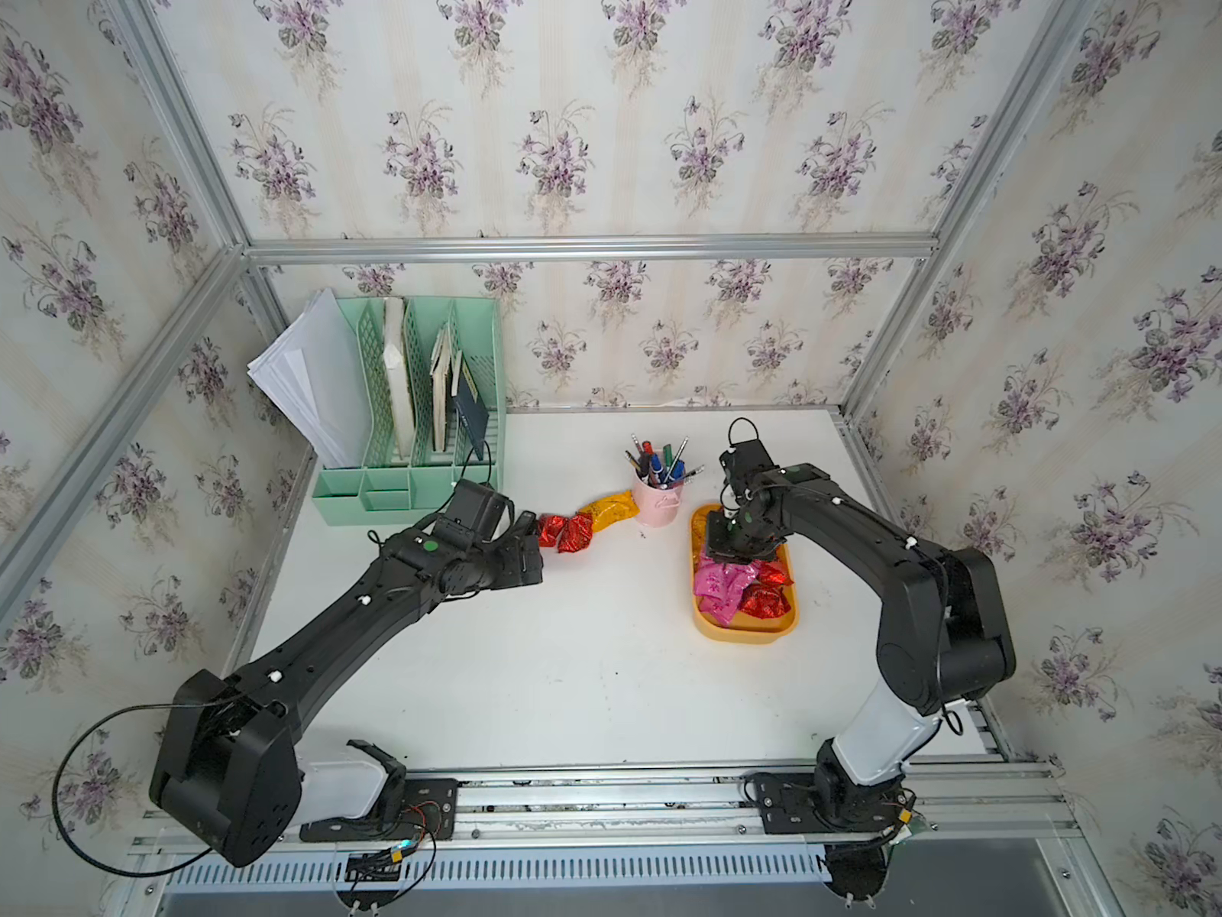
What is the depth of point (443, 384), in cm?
101.4
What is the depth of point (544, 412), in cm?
126.5
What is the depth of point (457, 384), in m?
1.020
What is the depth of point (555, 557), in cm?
99.3
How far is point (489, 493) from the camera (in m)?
0.646
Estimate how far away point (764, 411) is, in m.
1.256
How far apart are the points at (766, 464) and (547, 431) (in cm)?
58.0
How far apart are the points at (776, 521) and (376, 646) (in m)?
0.472
